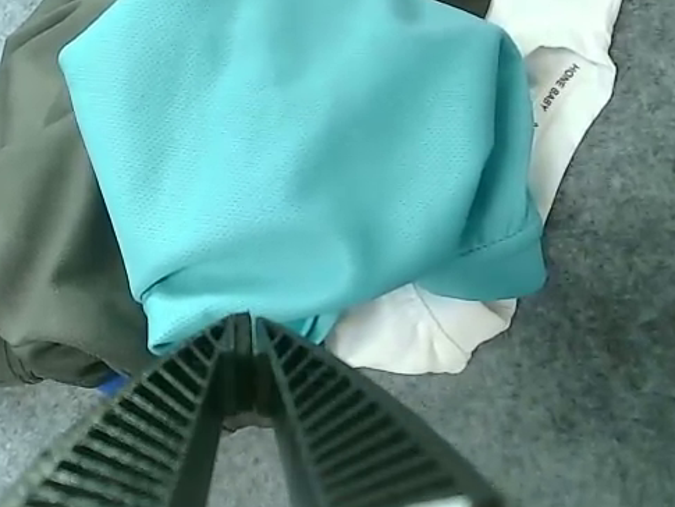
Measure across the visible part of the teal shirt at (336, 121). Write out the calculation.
Actual size ≈ 15.6 cm
Edge pixels: (96, 175), (525, 79)
Apparent size = sqrt((525 - 96)^2 + (175 - 79)^2) = 440 px
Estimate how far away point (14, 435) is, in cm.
30.1
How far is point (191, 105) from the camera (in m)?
0.205
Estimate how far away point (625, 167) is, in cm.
26.9
